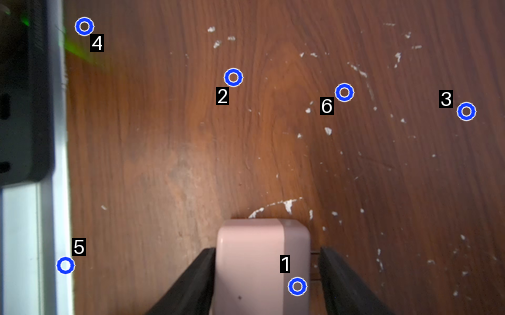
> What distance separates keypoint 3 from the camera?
approx. 12.9 centimetres
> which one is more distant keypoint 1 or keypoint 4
keypoint 4
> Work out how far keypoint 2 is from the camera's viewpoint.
approx. 12.5 centimetres
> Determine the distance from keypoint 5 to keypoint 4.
approx. 14.8 centimetres
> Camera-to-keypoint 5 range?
approx. 10.6 centimetres
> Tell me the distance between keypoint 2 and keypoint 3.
approx. 17.1 centimetres
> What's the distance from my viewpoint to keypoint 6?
approx. 12.7 centimetres
